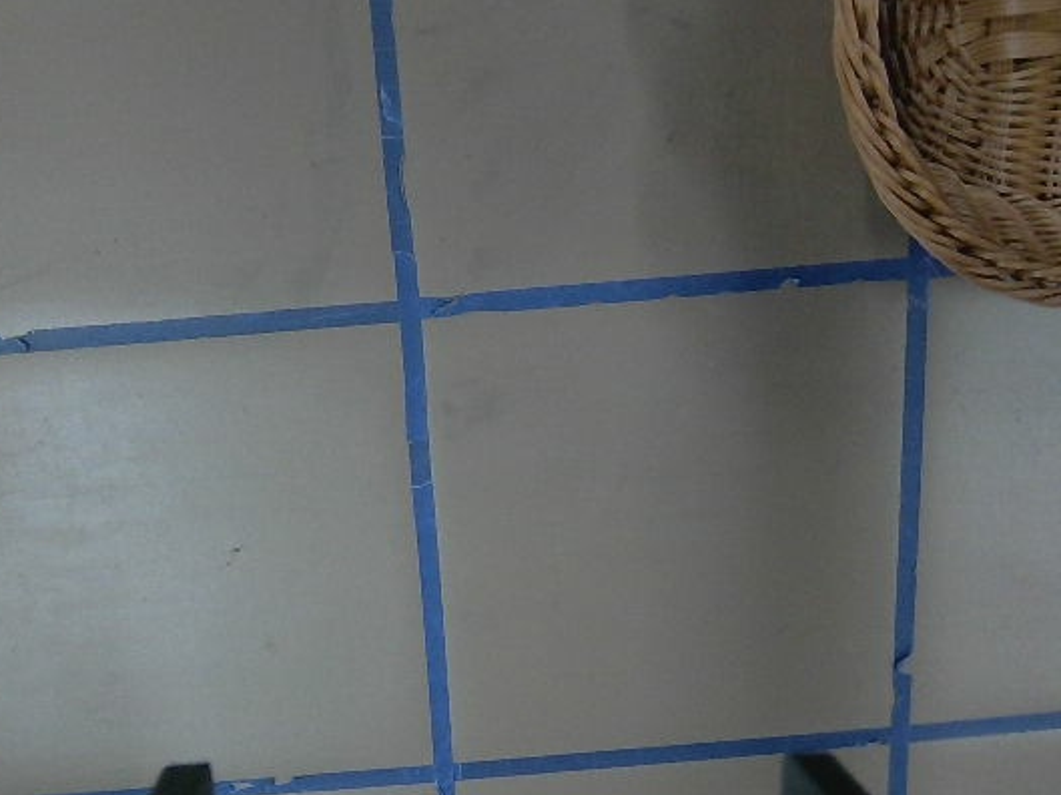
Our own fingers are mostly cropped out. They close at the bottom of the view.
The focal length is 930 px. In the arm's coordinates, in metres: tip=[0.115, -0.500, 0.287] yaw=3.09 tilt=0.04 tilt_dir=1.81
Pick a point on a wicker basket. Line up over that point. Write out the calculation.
Wicker basket: pixel (947, 47)
Going straight down, the gripper lands at: (442, 472)
Error right in the image ≈ 0.220 m
Error up in the image ≈ 0.184 m
Image right, in the arm's axes = (cos(yaw), sin(yaw)) = (cos(3.09), sin(3.09)) = (-0.999, 0.052)
Image up, in the arm's axes = (-sin(yaw), cos(yaw)) = (-0.052, -0.999)
Move = error right × image right + error up × image up = 0.220 × (-0.999, 0.052) + 0.184 × (-0.052, -0.999) = (-0.229, -0.172) m
Target = tip + move = (0.115, -0.500) + (-0.229, -0.172) = (-0.114, -0.672) m
Distance to move = √((-0.229)² + (-0.172)²) = 0.286 m
Lined up already (within 0.02 m)? 0.286 ≥ 0.02, so no
